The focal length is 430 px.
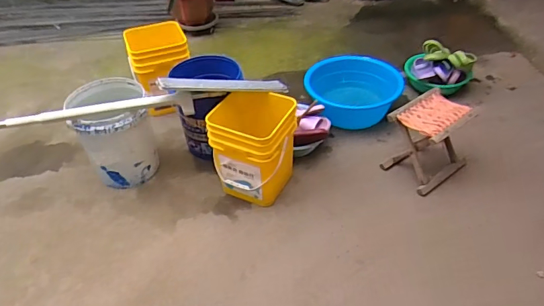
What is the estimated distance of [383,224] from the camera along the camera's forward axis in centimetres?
151.3

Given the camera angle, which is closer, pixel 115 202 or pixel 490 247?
pixel 490 247

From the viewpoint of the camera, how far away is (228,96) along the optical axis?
1.54 m

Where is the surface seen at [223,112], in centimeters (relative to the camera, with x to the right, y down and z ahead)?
(-17.0, -14.2, 149.2)

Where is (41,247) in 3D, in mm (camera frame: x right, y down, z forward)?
(-809, 334, 1506)

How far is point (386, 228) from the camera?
4.927ft

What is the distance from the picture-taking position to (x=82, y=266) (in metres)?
1.43

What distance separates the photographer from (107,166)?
1.63 meters

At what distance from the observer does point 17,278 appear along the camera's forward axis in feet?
4.60

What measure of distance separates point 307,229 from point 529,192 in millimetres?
772

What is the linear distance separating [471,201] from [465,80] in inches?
26.05

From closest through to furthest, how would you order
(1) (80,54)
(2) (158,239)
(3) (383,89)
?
(2) (158,239)
(3) (383,89)
(1) (80,54)

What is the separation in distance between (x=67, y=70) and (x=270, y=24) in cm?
115.6

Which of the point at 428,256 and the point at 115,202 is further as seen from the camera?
the point at 115,202

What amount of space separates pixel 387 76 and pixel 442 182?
491 mm

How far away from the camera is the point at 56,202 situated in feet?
5.51

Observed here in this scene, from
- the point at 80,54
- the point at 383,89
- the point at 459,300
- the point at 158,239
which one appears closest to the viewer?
the point at 459,300

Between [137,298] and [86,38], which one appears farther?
[86,38]

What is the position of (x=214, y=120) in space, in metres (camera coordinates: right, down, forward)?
(-0.197, -0.112, 1.472)

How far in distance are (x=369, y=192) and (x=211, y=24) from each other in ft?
5.00

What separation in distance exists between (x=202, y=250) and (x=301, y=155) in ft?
1.96

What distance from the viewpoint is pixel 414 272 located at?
136.2cm

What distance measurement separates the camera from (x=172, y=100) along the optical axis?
60.05 inches
